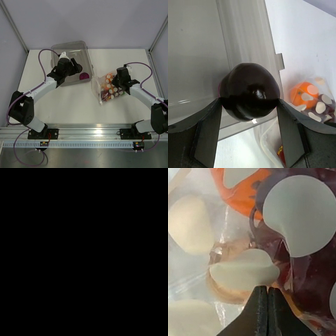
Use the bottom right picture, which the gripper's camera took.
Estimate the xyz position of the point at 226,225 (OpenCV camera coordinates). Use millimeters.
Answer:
(-11, -11, 145)

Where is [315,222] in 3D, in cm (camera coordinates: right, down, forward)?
(2.3, -1.1, 12.2)

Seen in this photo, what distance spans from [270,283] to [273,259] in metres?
0.011

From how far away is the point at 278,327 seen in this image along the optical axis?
0.097m

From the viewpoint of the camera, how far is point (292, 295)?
13.1 centimetres

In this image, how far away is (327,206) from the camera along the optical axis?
121 millimetres

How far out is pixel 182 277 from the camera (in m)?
0.156

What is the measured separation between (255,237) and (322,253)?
0.028 meters

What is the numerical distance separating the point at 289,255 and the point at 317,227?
0.61 inches

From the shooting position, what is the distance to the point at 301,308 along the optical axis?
13.0 centimetres

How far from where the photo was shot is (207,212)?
0.150 m

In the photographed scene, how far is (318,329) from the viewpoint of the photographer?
13.0 centimetres

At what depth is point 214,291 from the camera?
149mm

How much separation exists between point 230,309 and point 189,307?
0.76 inches

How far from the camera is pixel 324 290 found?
4.97 inches

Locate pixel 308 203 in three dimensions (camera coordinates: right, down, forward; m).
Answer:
(0.020, -0.018, 0.121)
